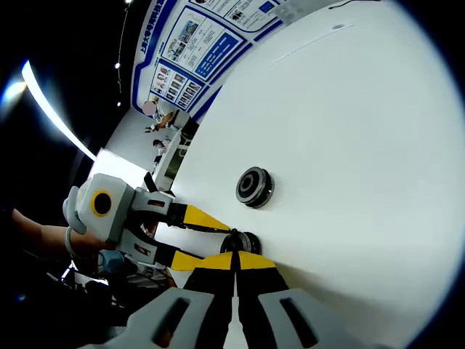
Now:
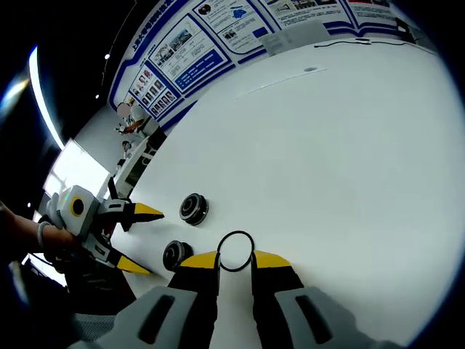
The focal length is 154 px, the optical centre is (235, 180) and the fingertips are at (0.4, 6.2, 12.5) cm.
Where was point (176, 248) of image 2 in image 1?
[238, 239]
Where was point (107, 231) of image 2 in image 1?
[148, 229]
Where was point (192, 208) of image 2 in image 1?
[255, 186]
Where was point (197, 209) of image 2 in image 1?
[261, 187]
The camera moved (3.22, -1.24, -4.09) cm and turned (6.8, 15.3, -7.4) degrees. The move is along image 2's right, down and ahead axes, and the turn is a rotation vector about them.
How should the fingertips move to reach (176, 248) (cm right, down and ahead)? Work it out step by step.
Same point in image 1: (238, 239)
Lens distortion: too large to triangulate
Depth ≈ 16.3 cm
Right of the camera ≈ -7.0 cm
Down from the camera ≈ 8.2 cm
Offset = (right, down, depth) - fingertips = (-7.0, 8.2, 16.3) - (0.4, 6.2, 12.5) = (-7.4, 2.0, 3.8) cm
If I closed now, would that point be between the fingertips? no
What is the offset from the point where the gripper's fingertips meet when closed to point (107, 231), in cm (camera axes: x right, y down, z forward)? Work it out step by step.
Same point in image 1: (148, 229)
Lens distortion: too large to triangulate
Depth ≈ 19.2 cm
Right of the camera ≈ -22.7 cm
Down from the camera ≈ 9.2 cm
Offset = (right, down, depth) - fingertips = (-22.7, 9.2, 19.2) - (0.4, 6.2, 12.5) = (-23.1, 3.0, 6.7) cm
If I closed now, would that point be between the fingertips? no
